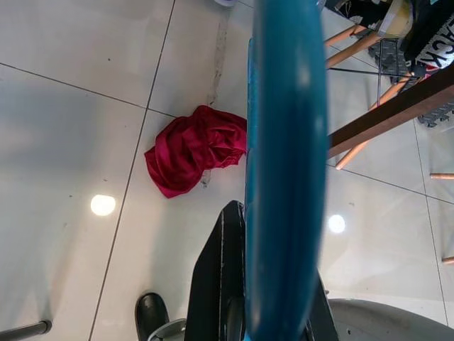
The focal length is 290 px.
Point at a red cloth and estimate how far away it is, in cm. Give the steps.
Location: (207, 140)
Edges: (181, 117), (209, 169)
Apparent size = sqrt((209 - 181)^2 + (169 - 117)^2) = 59 px
Physical size: about 16.5 cm
Depth = focal length * physical size / apparent size = 290 * 16.5 / 59 = 81.1 cm
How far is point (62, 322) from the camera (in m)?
0.589
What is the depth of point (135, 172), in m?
0.734
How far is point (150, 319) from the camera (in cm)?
60.8
